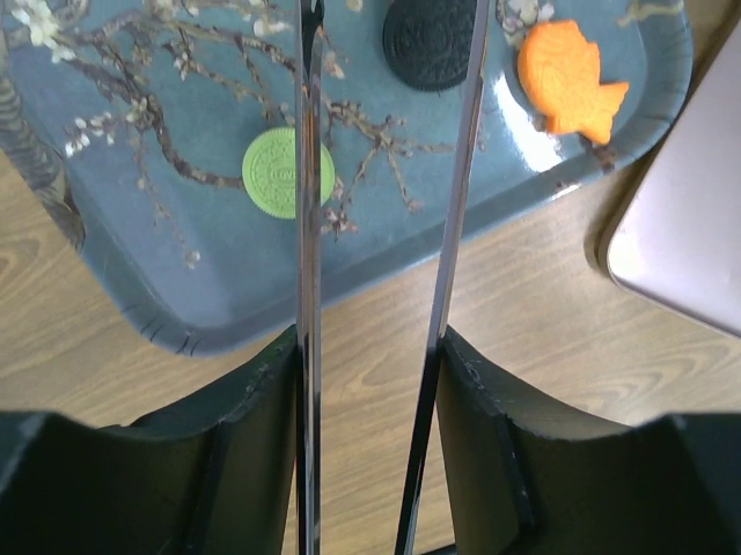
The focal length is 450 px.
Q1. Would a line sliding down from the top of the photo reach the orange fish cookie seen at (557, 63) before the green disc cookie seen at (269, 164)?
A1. Yes.

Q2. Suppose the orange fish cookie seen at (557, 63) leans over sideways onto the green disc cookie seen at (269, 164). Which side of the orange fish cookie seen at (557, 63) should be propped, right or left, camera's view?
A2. Left.

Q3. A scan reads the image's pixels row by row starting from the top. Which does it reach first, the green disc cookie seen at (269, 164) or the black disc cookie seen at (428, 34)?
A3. The black disc cookie.

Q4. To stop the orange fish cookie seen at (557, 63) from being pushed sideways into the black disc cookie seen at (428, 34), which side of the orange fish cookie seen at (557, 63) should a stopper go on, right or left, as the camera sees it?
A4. Left.

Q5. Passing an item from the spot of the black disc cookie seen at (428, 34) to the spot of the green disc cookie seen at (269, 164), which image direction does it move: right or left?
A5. Left.

